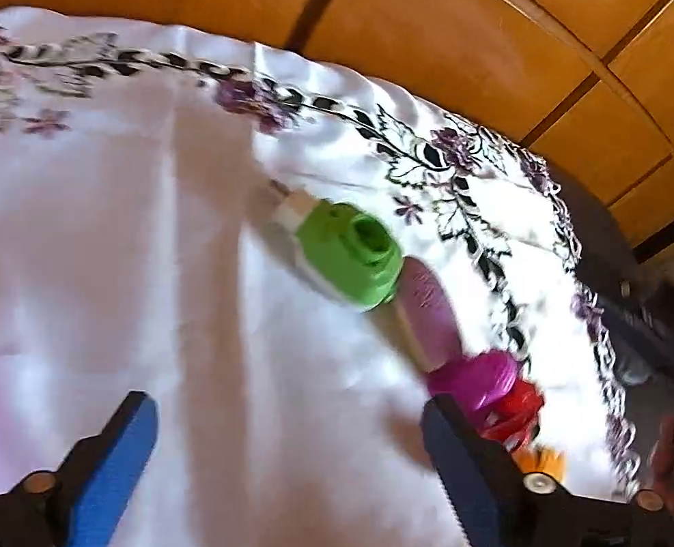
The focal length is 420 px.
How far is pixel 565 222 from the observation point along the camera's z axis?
0.464 meters

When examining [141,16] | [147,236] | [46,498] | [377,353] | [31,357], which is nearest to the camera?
[46,498]

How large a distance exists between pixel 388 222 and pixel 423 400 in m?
0.127

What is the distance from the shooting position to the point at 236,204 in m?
0.236

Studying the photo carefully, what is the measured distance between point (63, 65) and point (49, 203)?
0.125 m

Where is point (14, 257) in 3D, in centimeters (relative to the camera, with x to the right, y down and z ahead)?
(-15.1, -0.9, 15.6)

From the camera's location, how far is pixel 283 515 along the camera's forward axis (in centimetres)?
16.9

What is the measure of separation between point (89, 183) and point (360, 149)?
202 mm

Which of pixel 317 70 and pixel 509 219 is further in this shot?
pixel 509 219

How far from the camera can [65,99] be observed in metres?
0.207

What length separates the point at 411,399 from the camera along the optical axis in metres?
0.239

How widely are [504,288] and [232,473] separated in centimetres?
26.3

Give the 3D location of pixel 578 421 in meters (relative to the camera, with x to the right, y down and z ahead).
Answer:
(0.219, 0.128, 0.313)

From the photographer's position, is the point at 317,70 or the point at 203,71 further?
the point at 317,70

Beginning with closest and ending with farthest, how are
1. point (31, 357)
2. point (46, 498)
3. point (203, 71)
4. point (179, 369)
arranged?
point (46, 498) < point (31, 357) < point (179, 369) < point (203, 71)

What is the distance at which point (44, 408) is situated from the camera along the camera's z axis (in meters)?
0.135

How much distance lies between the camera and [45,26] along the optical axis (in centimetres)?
22.9

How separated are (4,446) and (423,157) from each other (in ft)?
1.193

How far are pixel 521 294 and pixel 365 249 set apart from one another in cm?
19.6

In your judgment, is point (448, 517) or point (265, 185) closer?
point (448, 517)

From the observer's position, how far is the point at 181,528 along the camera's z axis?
0.143 meters

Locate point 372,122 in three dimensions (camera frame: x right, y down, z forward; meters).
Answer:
(0.032, -0.128, 0.342)

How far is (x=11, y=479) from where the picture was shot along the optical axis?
0.113m
